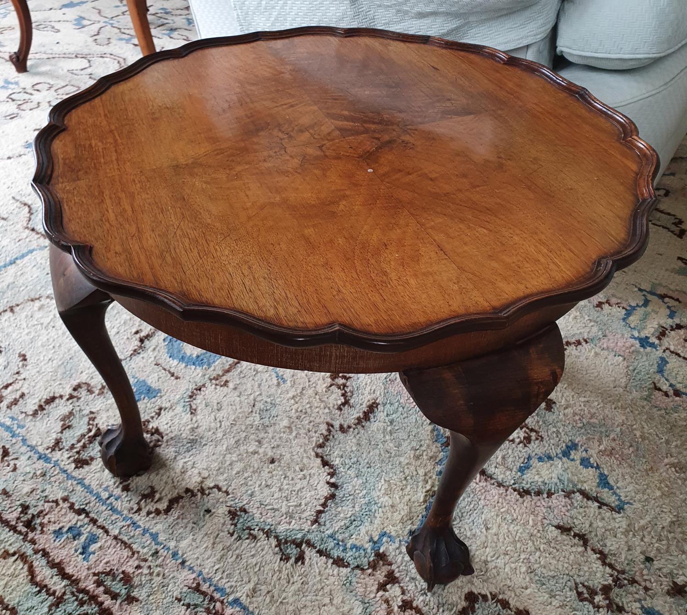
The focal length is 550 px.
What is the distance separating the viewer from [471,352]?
1.56ft

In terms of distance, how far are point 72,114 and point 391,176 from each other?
38 cm

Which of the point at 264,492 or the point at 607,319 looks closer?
the point at 264,492

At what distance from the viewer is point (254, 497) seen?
0.72 m

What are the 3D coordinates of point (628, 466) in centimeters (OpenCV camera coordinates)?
(40, 22, 77)

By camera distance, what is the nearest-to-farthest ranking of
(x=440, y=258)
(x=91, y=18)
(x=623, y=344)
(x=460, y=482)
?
(x=440, y=258) → (x=460, y=482) → (x=623, y=344) → (x=91, y=18)

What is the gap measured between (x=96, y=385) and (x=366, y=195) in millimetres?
566

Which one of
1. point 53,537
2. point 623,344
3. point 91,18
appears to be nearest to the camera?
point 53,537

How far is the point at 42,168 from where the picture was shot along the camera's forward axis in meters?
0.53

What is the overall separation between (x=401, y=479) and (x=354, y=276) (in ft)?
1.32

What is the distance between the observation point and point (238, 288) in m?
0.43

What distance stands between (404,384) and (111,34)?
6.53 ft

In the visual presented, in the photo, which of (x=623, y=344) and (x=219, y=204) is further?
(x=623, y=344)

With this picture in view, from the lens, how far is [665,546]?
0.68 meters

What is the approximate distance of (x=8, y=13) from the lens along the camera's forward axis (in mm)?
2078

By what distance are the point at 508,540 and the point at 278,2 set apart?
933mm

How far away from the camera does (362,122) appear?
642 mm

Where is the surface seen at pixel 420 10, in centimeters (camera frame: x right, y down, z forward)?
(13, -52, 96)

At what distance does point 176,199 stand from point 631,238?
0.42 m

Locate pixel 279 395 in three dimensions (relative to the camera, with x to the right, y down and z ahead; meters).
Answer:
(-0.10, 0.14, 0.85)

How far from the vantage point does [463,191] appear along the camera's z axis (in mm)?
540

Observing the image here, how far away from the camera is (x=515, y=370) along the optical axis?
49 cm
